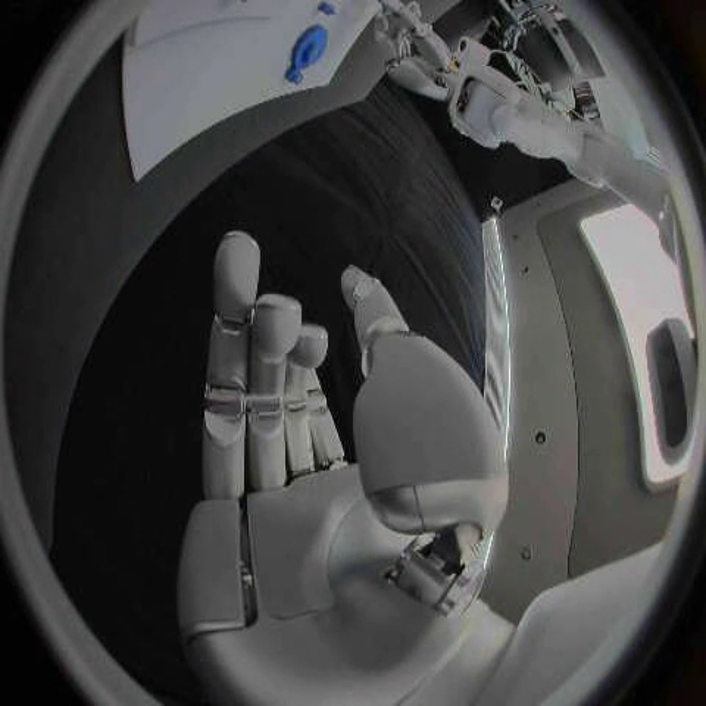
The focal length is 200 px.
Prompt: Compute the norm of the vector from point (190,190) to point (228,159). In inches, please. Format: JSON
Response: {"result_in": 3.1}

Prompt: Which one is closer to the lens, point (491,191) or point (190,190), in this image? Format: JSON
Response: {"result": "point (190,190)"}

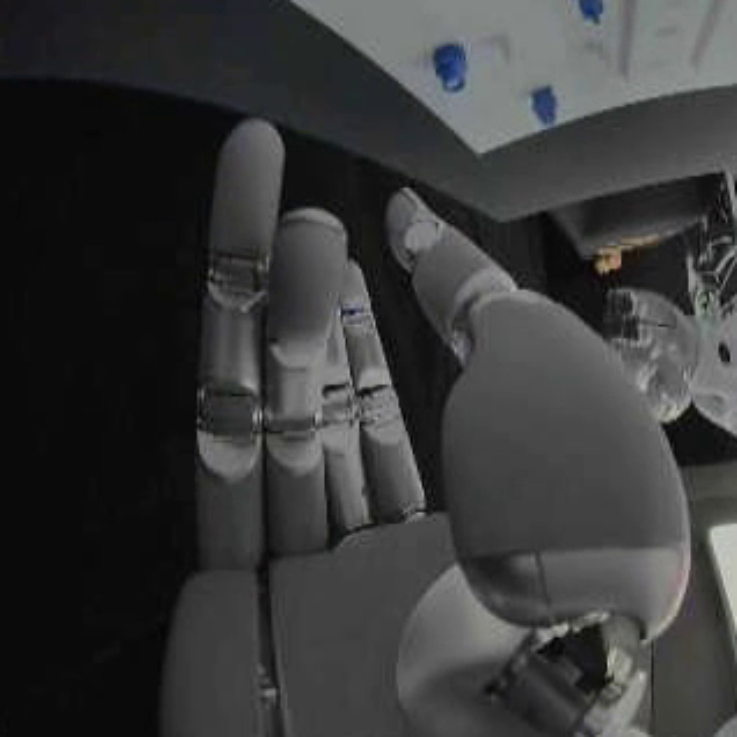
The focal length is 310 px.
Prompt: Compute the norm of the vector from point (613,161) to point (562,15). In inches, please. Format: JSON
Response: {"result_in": 13.1}

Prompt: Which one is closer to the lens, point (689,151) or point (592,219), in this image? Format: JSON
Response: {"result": "point (689,151)"}

